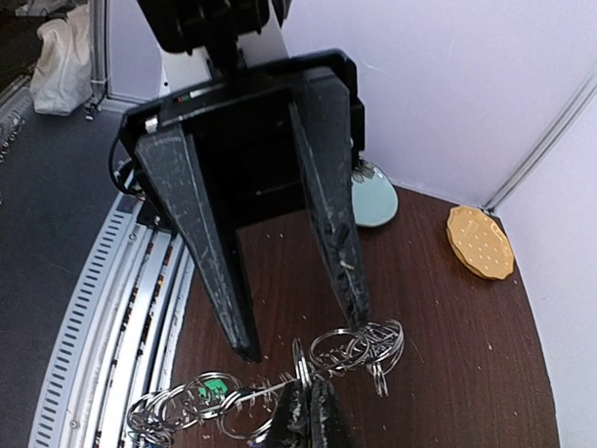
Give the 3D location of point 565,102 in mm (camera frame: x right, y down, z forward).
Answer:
(619, -280, 559)

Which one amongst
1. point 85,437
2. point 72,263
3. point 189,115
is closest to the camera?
point 189,115

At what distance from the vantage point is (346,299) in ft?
0.29

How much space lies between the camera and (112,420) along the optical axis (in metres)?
0.30

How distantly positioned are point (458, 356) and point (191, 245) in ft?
1.77

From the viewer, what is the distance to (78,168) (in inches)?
19.06

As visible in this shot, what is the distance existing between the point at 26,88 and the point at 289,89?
0.83m

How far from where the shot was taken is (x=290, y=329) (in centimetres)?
44.1

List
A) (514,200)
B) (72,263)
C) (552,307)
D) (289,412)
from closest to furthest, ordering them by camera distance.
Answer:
(289,412) < (72,263) < (552,307) < (514,200)

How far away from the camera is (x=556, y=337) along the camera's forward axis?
51.8 cm

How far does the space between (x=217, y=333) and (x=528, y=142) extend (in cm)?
78.7

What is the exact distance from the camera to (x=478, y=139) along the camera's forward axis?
26.51 inches

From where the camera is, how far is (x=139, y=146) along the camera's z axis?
10.5 centimetres

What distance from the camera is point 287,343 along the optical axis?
1.399ft

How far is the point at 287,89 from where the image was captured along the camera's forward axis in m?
0.11

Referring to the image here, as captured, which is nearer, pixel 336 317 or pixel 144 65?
pixel 336 317

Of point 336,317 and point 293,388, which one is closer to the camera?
point 293,388

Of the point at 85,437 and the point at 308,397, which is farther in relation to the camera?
the point at 85,437

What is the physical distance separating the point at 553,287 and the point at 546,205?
193 millimetres

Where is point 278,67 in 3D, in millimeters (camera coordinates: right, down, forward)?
(-8, -63, 124)

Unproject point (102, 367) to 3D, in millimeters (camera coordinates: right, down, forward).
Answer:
(-239, 175, 330)

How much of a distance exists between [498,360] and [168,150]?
2.074ft

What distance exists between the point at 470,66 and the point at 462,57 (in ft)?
0.09
